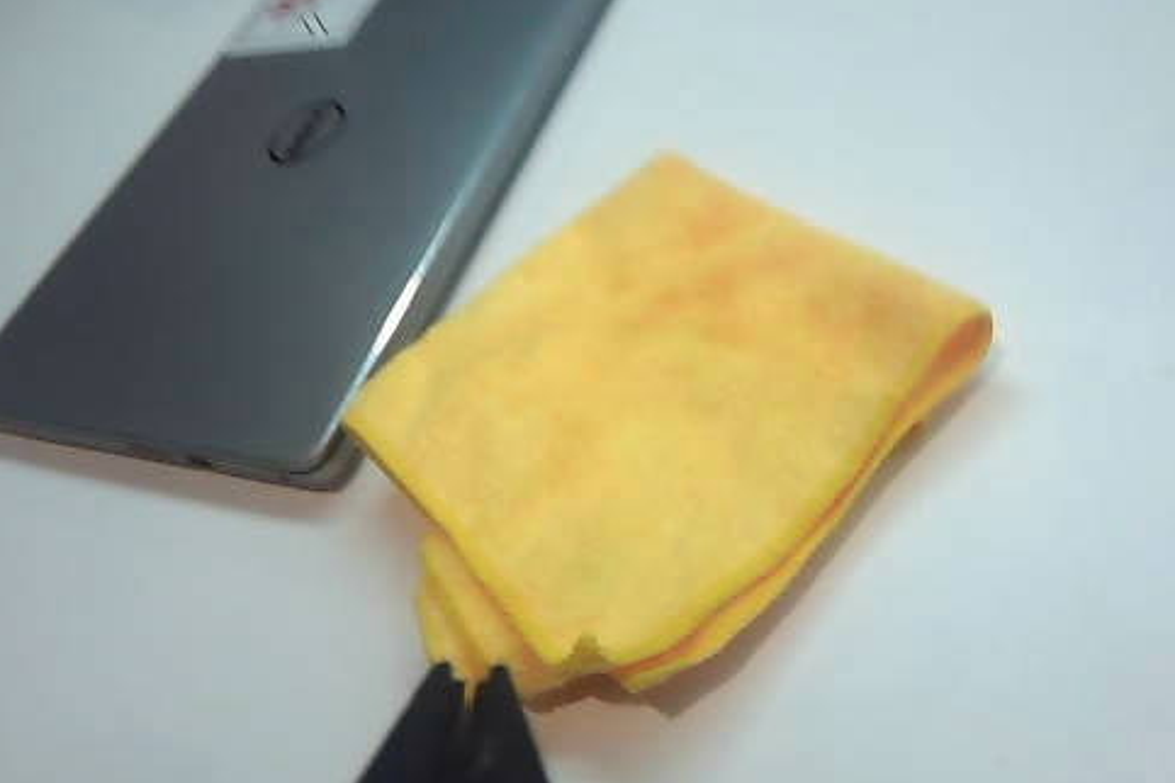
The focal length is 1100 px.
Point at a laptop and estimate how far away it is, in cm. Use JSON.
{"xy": [322, 188], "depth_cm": 47.3}
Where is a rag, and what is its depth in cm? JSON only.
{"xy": [672, 407], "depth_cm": 32.4}
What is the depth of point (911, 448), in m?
0.302
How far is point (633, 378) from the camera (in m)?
0.336
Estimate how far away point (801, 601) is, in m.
0.288
